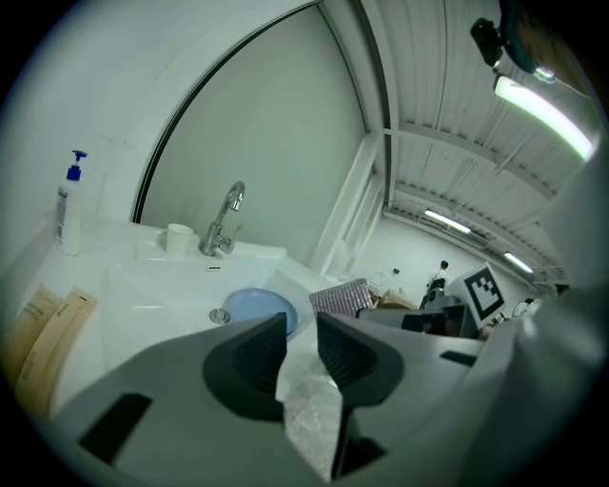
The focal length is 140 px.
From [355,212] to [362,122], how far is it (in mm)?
1408

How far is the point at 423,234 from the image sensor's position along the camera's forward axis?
11.187 feet

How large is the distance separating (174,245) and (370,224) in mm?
3426

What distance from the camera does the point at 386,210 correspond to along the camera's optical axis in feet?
12.323

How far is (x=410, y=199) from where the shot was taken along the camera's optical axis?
296.3cm

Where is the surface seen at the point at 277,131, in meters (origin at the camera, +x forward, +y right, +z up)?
(0.651, -0.138, 0.597)

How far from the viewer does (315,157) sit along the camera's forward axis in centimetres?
98.5

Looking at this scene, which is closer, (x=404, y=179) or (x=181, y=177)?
(x=181, y=177)

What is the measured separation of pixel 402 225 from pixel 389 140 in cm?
270.4

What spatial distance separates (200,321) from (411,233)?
15.443ft

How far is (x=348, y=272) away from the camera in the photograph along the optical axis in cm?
317.3

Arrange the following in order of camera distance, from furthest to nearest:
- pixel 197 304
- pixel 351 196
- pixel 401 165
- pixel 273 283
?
pixel 401 165, pixel 351 196, pixel 273 283, pixel 197 304

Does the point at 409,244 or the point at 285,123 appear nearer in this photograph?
the point at 285,123

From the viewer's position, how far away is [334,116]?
94.8cm

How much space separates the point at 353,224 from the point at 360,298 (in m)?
2.468

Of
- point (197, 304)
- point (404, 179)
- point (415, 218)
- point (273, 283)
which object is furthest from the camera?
point (415, 218)

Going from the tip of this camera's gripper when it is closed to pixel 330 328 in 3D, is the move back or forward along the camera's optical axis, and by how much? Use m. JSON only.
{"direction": "back", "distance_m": 0.028}

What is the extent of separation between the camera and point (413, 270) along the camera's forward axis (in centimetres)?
344.4

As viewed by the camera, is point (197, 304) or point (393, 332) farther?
point (197, 304)

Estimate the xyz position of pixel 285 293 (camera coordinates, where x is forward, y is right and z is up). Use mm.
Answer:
(603, -75, -221)

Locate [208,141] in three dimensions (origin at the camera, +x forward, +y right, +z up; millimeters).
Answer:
(432, -368, 398)

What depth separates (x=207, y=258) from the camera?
404 mm

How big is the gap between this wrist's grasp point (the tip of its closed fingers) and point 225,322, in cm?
40.7

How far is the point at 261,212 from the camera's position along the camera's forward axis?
0.807 metres

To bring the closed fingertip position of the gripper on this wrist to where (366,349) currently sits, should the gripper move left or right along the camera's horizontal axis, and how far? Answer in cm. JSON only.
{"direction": "right", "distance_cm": 2.0}

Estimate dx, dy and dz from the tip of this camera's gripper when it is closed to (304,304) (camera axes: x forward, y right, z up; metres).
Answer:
(0.454, -0.005, -0.202)

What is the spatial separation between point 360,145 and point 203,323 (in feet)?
7.046
